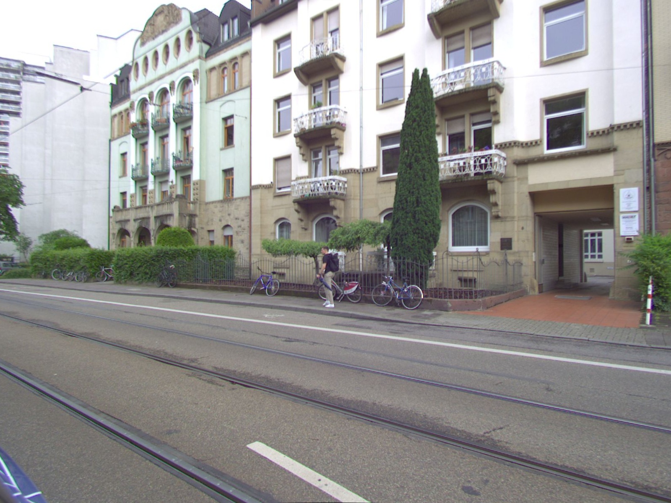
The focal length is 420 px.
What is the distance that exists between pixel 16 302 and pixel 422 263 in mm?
14304

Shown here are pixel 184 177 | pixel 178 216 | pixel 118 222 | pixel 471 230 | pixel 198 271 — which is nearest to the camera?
pixel 471 230

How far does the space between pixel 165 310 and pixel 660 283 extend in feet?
45.8

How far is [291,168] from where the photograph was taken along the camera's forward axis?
24.1 m

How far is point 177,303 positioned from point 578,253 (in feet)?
77.1

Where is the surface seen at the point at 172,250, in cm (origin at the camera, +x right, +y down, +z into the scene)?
(-849, -6, 2169)

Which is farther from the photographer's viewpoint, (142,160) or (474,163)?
(142,160)

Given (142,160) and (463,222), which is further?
(142,160)

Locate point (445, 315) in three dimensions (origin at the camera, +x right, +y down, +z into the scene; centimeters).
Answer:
(295, 169, 1128)

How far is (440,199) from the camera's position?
13426 millimetres

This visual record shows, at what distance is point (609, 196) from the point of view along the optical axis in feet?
49.6

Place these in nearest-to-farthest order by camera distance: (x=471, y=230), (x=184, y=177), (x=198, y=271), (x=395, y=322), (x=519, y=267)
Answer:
(x=395, y=322)
(x=519, y=267)
(x=471, y=230)
(x=198, y=271)
(x=184, y=177)

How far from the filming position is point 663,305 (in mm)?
11076

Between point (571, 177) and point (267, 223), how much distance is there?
16.3 meters

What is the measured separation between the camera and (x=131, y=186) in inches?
1375

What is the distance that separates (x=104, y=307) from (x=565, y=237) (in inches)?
844

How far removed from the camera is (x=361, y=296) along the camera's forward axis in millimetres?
13338

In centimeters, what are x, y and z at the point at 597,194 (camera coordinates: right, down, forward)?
(955, -203, 1536)

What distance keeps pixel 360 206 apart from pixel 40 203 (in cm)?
5618

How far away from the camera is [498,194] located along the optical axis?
16.2 meters

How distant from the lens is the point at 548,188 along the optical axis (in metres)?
15.6

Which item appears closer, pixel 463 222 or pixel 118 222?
pixel 463 222

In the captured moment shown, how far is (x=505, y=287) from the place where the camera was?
16269mm
